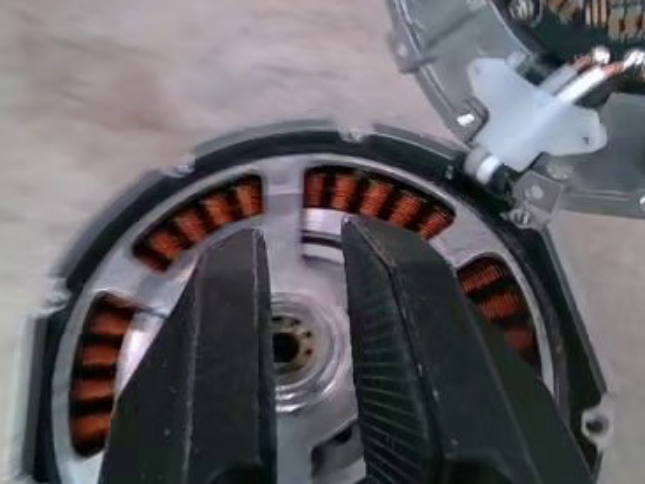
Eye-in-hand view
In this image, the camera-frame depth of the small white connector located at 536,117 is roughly 10.8 cm.
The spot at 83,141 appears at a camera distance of 20.5 cm.
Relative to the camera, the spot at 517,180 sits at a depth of 11.2 cm.
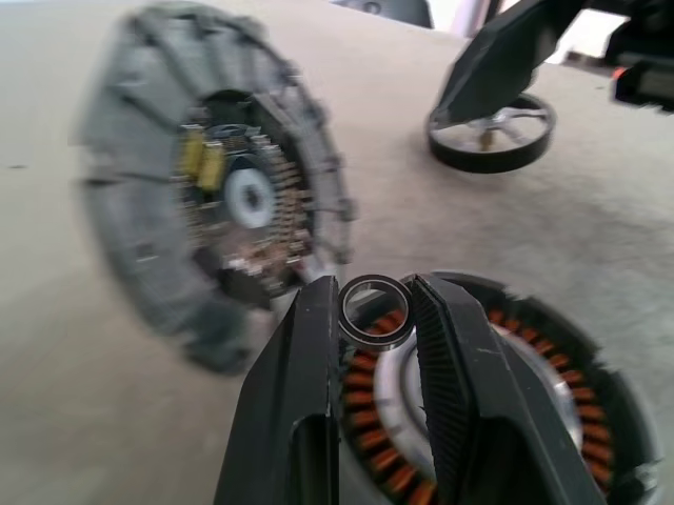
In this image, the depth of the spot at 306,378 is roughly 6.4 cm.
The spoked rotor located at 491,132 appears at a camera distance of 26.6 cm.
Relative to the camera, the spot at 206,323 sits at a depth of 8.4 cm.
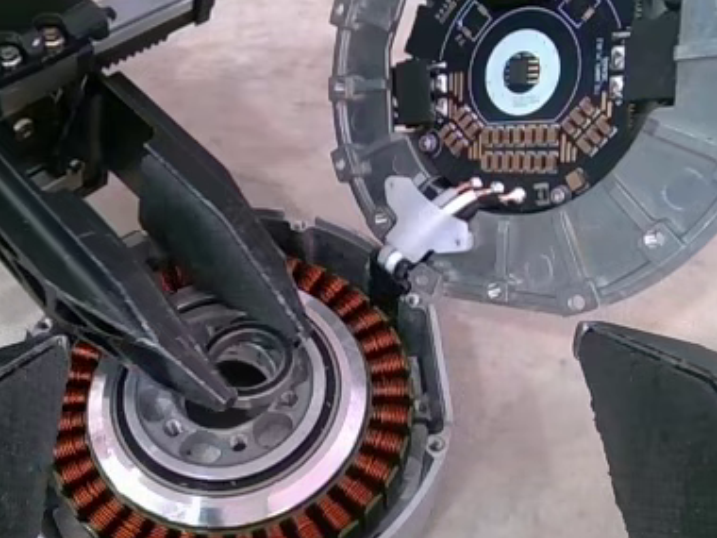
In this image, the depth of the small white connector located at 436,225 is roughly 15.5 cm.
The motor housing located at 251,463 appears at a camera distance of 14.6 cm.
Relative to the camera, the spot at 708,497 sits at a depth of 7.8 cm.
